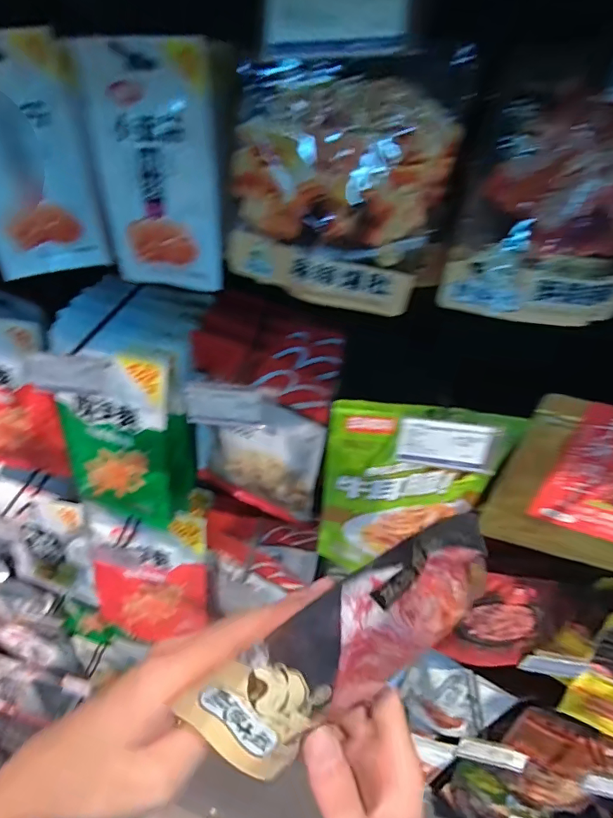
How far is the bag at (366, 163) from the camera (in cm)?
34.0
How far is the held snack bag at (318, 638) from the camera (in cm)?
23.2
